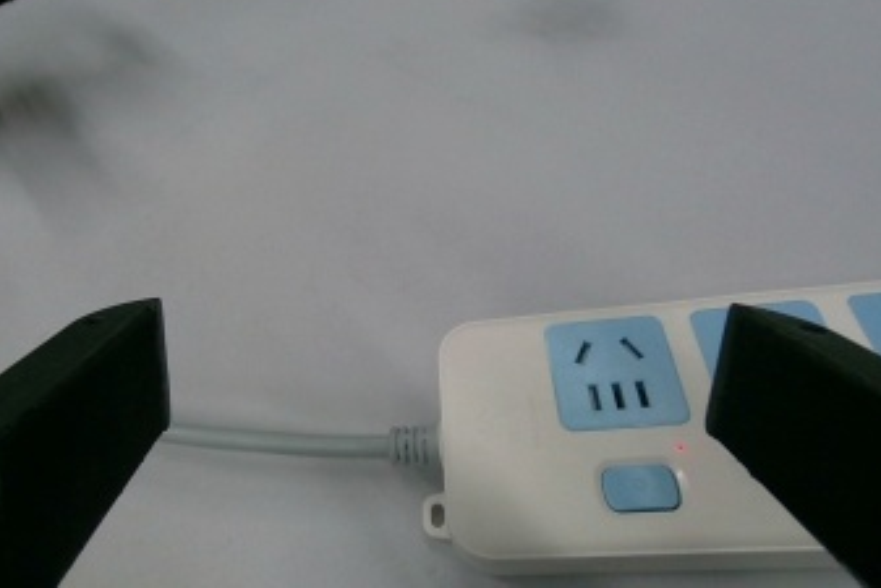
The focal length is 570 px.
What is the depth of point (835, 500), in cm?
7.0
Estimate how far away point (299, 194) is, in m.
0.277
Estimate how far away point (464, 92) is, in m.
0.295
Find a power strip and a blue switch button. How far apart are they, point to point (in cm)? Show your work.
Power strip: pixel (597, 487), depth ~ 14.7 cm
Blue switch button: pixel (639, 484), depth ~ 14.5 cm
Gap in the image plane ~ 1.0 cm
Depth gap = 14.7 - 14.5 = 0.2 cm
Straight-line distance = sqrt(gap in the image plane**2 + depth gap**2) = sqrt(1.0**2 + 0.2**2) = 1.0 cm
